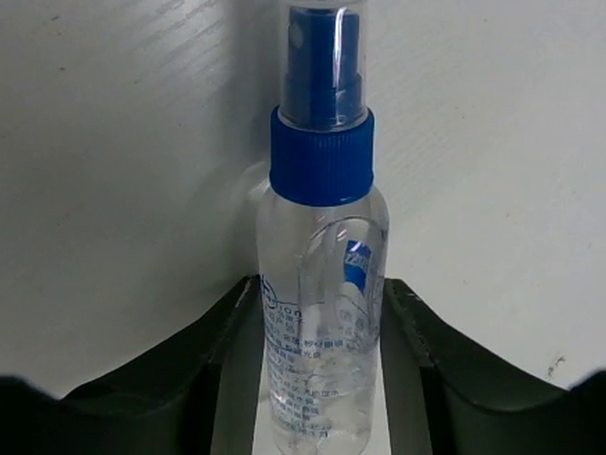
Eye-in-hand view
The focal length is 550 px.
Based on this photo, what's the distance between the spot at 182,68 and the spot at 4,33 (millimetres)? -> 30 mm
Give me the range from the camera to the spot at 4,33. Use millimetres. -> 89 mm
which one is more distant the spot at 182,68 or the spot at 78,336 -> the spot at 78,336
